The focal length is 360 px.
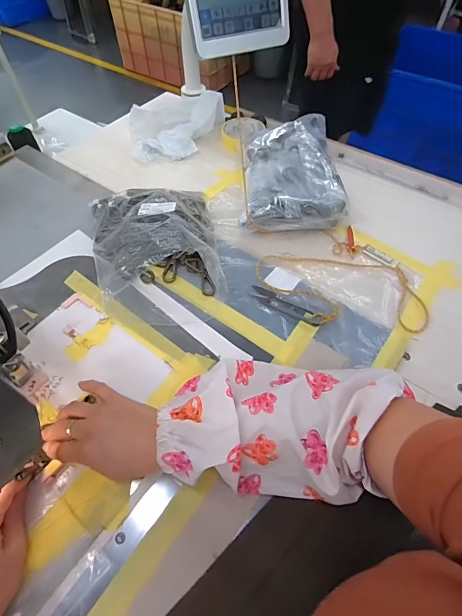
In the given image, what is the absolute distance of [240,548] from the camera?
1.095 ft

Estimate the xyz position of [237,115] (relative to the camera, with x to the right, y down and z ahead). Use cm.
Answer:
(1.3, -40.7, 74.9)

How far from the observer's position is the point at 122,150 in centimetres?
69.7

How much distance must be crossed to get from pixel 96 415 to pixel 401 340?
14.25 inches

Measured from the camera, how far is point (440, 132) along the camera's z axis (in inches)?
66.82

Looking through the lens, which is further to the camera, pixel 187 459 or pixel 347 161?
pixel 347 161

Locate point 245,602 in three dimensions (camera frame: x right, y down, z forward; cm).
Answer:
(1.2, 24.8, 31.4)

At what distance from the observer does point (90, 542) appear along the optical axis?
33.6cm

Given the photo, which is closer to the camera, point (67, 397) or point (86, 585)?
point (86, 585)

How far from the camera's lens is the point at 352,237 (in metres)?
0.558

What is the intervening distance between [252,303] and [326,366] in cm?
12.4

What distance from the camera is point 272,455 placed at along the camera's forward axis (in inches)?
12.82

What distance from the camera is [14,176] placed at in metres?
0.656

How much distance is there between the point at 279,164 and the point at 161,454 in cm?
42.9

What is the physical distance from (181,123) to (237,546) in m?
0.687

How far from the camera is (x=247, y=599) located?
31.5cm

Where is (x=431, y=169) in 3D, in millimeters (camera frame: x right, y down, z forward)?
(1018, -707, 1829)

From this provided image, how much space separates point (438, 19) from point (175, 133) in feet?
7.420

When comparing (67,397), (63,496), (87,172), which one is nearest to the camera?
(63,496)

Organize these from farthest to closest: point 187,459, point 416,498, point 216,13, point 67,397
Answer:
1. point 216,13
2. point 67,397
3. point 187,459
4. point 416,498

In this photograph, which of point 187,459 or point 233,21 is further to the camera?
point 233,21

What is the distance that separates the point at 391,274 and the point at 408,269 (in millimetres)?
33

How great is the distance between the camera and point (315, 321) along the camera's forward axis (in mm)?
460
